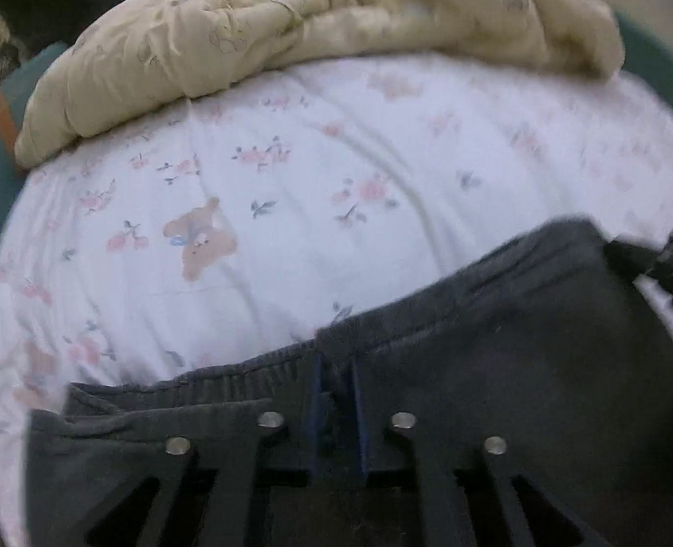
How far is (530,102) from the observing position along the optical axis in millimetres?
254

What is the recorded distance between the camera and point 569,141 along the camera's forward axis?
22.1 centimetres

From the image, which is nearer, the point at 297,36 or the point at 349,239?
the point at 349,239

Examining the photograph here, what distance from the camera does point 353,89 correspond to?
0.271 m

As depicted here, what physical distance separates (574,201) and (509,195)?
0.067m

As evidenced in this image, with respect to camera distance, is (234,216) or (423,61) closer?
(234,216)

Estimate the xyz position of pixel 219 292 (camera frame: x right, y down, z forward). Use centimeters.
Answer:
(-7.1, 1.1, 17.4)

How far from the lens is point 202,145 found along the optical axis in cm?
24.9

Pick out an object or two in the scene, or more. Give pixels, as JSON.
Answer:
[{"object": "dark pants", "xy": [526, 363]}]

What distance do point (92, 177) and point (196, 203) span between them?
0.622ft

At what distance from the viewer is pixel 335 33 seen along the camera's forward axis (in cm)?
30.5

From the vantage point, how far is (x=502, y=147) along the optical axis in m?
0.215

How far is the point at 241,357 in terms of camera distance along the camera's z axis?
0.507ft

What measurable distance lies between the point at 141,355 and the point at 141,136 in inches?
10.70

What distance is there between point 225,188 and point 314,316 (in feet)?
0.415

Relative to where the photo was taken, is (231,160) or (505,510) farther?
(231,160)

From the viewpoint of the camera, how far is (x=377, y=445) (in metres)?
0.069

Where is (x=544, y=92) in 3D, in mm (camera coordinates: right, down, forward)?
(271, -238, 270)
